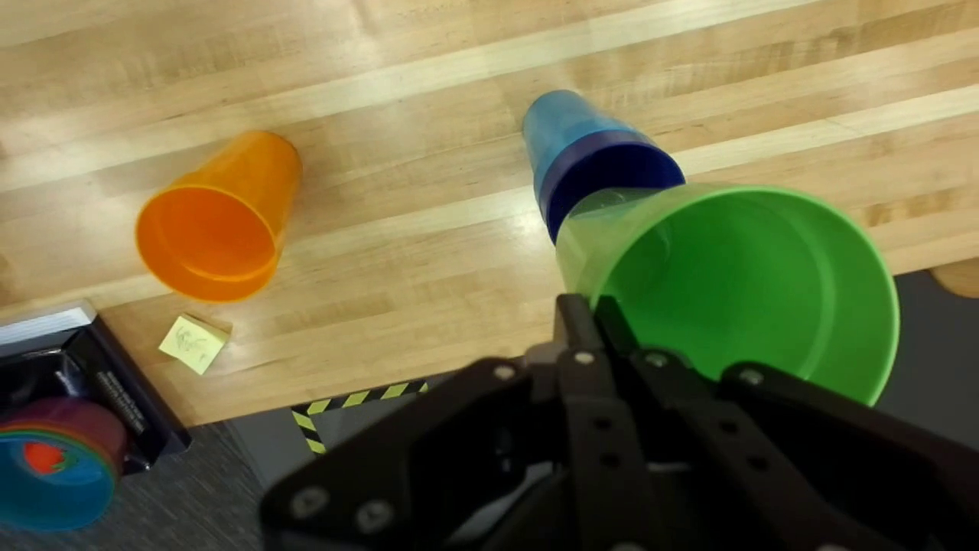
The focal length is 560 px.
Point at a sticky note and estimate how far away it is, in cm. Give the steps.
Location: (193, 343)
Edge pixels: (171, 327), (217, 355)
Span in pixels = sqrt((217 - 171)**2 + (355 - 327)**2) = 54 px
Physical span ~ 5.1 cm
Depth = focal length * physical span / span in pixels = 560 * 5.1 / 54 = 52.9 cm
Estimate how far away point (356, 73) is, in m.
0.461
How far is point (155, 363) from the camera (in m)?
0.592
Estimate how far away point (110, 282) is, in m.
0.541
